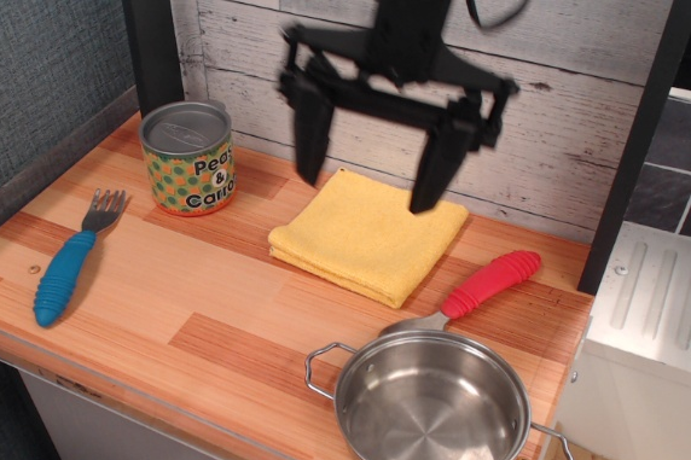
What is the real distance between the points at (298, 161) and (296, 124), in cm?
1.9
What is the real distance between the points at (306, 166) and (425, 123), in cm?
5.9
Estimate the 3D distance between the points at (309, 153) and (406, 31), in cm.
7.2
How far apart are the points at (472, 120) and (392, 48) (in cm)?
4.7
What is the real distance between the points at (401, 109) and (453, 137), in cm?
2.7
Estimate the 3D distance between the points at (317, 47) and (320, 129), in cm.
3.6
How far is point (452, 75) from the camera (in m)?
0.313
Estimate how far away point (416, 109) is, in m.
0.325
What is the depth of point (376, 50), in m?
0.306
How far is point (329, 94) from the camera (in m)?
0.321
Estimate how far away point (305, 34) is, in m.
0.320
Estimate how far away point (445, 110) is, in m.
0.328
